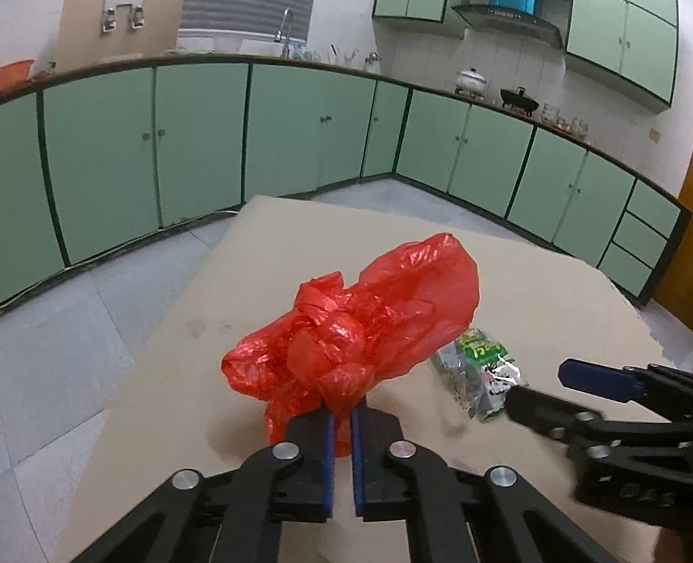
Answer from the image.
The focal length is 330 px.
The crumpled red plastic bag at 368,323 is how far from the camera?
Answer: 126 mm
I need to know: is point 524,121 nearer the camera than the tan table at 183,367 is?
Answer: nope
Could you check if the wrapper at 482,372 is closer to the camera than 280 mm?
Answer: yep
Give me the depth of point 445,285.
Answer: 132 mm
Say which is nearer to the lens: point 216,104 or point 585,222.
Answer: point 216,104
